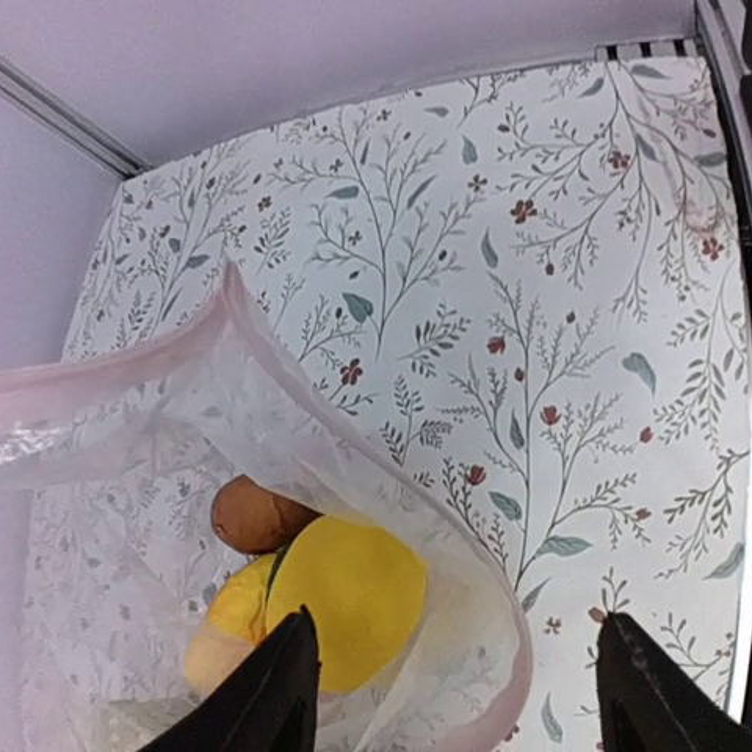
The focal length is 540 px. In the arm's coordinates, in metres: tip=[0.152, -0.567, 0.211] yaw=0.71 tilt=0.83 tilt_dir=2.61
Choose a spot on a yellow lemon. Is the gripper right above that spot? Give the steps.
Yellow lemon: at (357, 578)
Where the gripper would land: (584, 575)
Gap right in the picture ≈ -0.084 m
Gap up in the picture ≈ 0.004 m
Picture right, in the arm's axes = (cos(yaw), sin(yaw)) = (cos(0.71), sin(0.71)) = (0.758, 0.652)
Picture up, in the arm's axes = (-sin(yaw), cos(yaw)) = (-0.652, 0.758)
Move = gap right × picture right + gap up × picture up = -0.084 × (0.758, 0.652) + 0.004 × (-0.652, 0.758) = (-0.066, -0.052) m
New position = tip + move = (0.152, -0.567) + (-0.066, -0.052) = (0.086, -0.619) m
Distance to move = √((-0.066)² + (-0.052)²) = 0.084 m
Lined up (within 0.02 m)? 0.084 ≥ 0.02, so no
